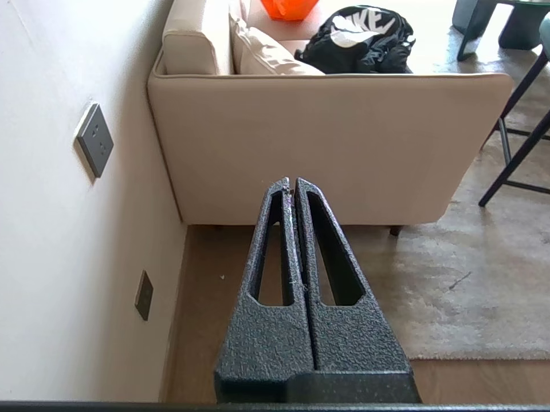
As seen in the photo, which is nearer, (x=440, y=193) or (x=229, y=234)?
(x=440, y=193)

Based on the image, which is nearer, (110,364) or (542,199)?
(110,364)

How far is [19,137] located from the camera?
38.0cm

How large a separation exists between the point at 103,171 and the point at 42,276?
0.735 ft

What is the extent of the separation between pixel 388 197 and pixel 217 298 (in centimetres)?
61.9

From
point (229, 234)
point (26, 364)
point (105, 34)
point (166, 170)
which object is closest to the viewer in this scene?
point (26, 364)

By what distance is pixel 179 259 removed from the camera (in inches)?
46.04

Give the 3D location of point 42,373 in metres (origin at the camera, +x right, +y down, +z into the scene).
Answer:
(-0.272, 0.196, 0.419)

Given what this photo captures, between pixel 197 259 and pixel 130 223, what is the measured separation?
0.591 meters

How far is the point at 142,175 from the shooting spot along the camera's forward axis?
2.615 ft

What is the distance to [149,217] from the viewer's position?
0.854 m

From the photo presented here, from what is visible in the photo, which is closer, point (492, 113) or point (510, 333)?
point (492, 113)

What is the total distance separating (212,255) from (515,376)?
3.228ft

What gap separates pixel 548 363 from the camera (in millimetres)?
1099

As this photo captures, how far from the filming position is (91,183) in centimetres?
55.3

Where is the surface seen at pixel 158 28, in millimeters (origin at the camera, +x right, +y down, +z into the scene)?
(-290, -439, 919)

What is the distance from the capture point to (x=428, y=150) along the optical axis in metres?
0.985

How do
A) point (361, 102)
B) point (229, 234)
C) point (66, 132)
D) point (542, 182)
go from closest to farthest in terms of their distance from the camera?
point (66, 132) → point (361, 102) → point (229, 234) → point (542, 182)

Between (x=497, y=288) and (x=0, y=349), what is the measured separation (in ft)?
4.434

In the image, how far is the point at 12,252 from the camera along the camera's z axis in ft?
1.204

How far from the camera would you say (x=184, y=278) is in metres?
1.234

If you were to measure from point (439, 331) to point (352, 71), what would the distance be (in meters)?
0.854

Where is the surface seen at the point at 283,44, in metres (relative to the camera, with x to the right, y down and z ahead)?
(0.031, -0.638, 1.485)
